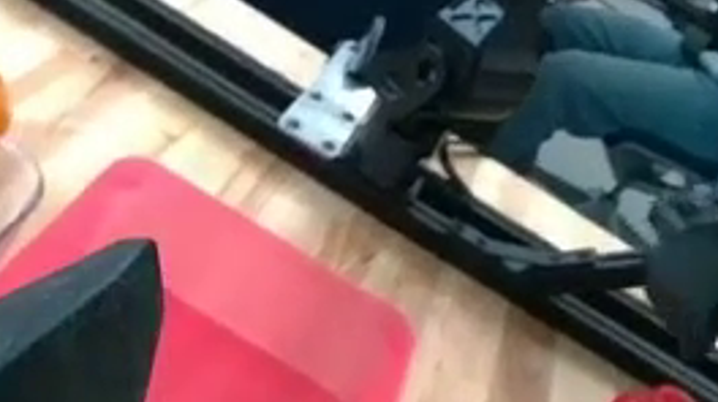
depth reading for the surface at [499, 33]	0.578 m.
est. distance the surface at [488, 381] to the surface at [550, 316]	0.101 m.
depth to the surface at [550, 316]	0.661 m.
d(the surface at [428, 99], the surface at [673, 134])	1.484 m.
